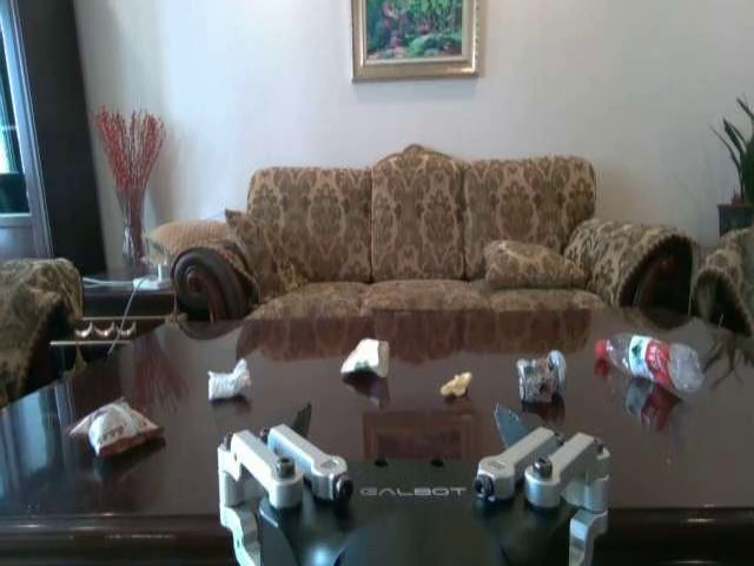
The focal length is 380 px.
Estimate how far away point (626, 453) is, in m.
0.56
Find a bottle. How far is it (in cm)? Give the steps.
Position in the image: (672, 366)
Edges: (595, 349), (702, 373)
Apparent span = √((702 − 595)² + (373 − 349)²) = 110 px
Physical span ≈ 21.9 cm
Depth = focal length × physical span / apparent span = 380 × 21.9 / 110 = 75.7 cm
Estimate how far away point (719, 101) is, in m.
2.37
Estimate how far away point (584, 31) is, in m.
2.37
